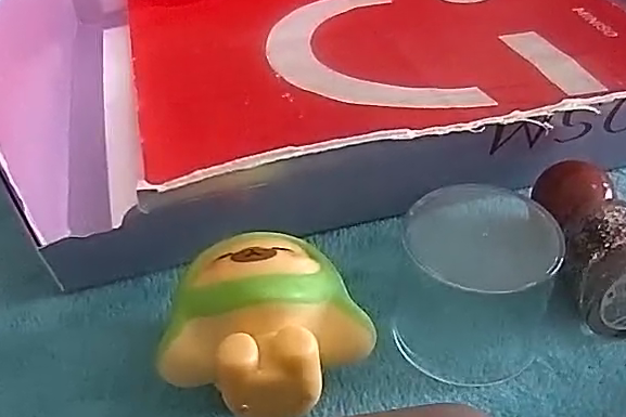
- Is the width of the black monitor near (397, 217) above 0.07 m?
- Can't see any black monitor
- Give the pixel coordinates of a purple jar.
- Can't see any purple jar
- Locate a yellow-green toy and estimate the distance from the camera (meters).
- (262, 320), 0.131 m
